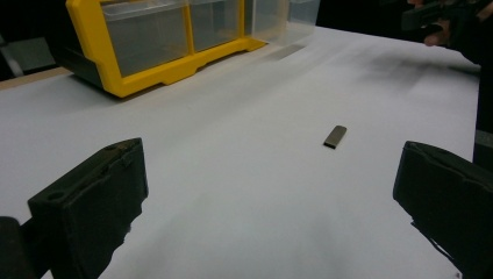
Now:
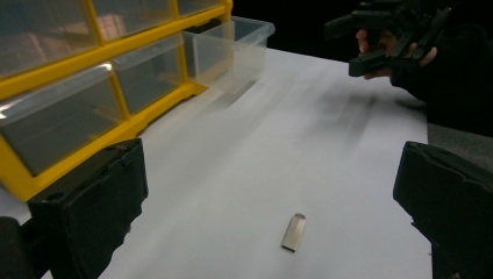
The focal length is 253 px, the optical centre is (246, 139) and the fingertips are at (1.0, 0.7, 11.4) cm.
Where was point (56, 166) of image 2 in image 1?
[136, 75]
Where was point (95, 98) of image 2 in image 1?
[167, 35]
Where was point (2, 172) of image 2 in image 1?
[104, 61]
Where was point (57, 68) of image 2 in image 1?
out of view
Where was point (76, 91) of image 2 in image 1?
[160, 10]
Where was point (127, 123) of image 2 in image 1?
[191, 57]
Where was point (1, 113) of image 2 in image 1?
[109, 10]
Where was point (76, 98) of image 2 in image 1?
[157, 22]
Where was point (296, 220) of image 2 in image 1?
[339, 129]
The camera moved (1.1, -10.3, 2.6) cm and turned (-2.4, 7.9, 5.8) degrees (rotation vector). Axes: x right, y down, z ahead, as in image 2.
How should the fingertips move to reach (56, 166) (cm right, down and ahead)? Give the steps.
Same point in image 1: (136, 75)
Lens distortion: small
With the camera's turn undone = (136, 75) rotated by (2.4, -7.9, -5.8) degrees = (83, 73)
Shift in y = 73 - 166 = -93 px
Pixels from centre = 73 - 139 = -66 px
Depth = (focal length × move down - pixels from centre × move ahead) / shift = (253 × (-10.3) - (-66) × 2.6) / (-93) = (-2605.9 - (-171.6)) / (-93) = -2434.3 / (-93) = 26.2 cm
Right of the camera ≈ -19.9 cm
Down from the camera ≈ 2.8 cm
From the fingertips = (right, down, depth) - fingertips = (-19.9, 2.8, 26.2) - (1.0, 0.7, 11.4) = (-20.9, 2.1, 14.8) cm
Between the fingers? no
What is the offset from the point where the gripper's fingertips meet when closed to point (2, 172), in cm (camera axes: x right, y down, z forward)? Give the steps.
Same point in image 1: (104, 61)
Lens distortion: small
With the camera's turn undone = (104, 61) rotated by (2.4, -7.9, -5.8) degrees = (43, 59)
Shift in y = 59 - 172 = -113 px
Pixels from centre = 59 - 139 = -80 px
Depth = (focal length × move down - pixels from centre × move ahead) / shift = (253 × (-10.3) - (-80) × 2.6) / (-113) = (-2605.9 - (-208)) / (-113) = -2397.9 / (-113) = 21.2 cm
Right of the camera ≈ -20.6 cm
Down from the camera ≈ 2.8 cm
From the fingertips = (right, down, depth) - fingertips = (-20.6, 2.8, 21.2) - (1.0, 0.7, 11.4) = (-21.6, 2.1, 9.8) cm
Between the fingers? no
